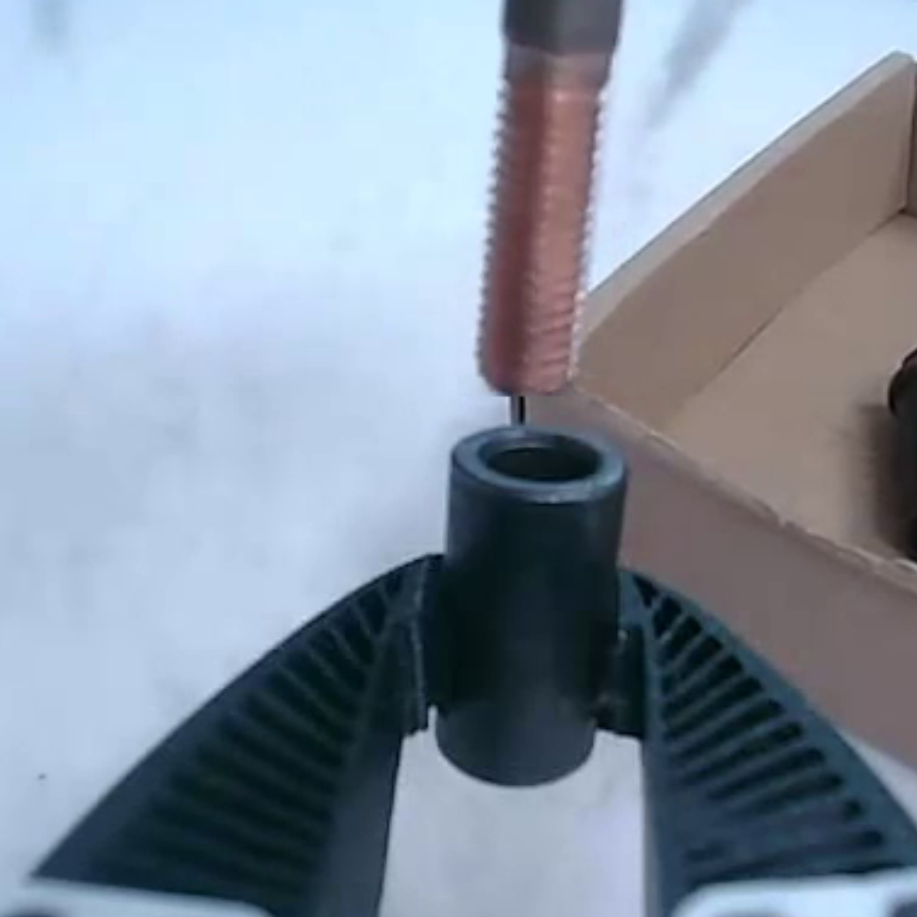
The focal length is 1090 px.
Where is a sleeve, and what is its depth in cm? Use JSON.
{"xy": [536, 672], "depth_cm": 12.1}
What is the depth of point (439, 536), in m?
0.223
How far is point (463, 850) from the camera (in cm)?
17.4
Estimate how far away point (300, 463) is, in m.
0.238
